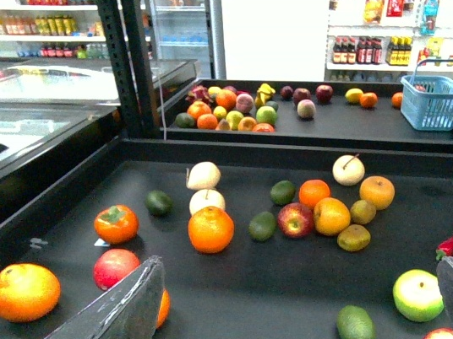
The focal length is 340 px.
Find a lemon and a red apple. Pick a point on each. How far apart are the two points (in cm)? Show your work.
Lemon: at (331, 216), depth ~ 75.3 cm
Red apple: at (295, 219), depth ~ 75.8 cm
Difference across the image ~ 8.1 cm
Depth difference = 75.8 - 75.3 = 0.5 cm
Straight-line distance = sqrt(difference across the image**2 + depth difference**2) = sqrt(8.1**2 + 0.5**2) = 8.1 cm
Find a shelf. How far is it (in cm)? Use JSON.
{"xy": [254, 325], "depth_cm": 58.0}
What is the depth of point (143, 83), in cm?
110.5
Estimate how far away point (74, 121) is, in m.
1.091
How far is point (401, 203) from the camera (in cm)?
89.1
